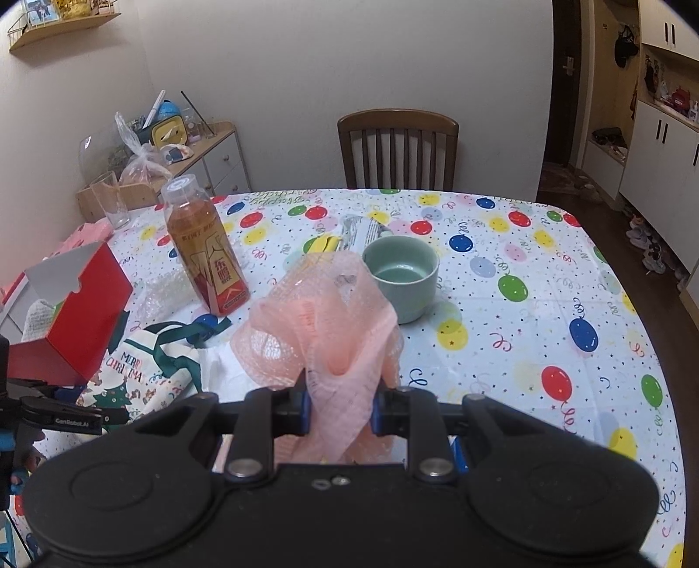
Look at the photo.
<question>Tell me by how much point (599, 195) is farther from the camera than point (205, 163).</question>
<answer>The offset in depth of point (599, 195) relative to point (205, 163) is 929 millimetres.</answer>
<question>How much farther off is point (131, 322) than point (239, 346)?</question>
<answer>From the viewpoint, point (131, 322) is farther than point (239, 346) by approximately 290 millimetres.</answer>
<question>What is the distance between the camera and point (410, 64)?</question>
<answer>From the viewpoint of this photo, point (410, 64) is 948 millimetres away.</answer>
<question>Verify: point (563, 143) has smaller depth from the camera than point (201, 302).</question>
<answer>No</answer>
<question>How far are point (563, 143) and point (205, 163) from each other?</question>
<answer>The direct distance between point (563, 143) and point (205, 163) works out to 3015 millimetres.</answer>
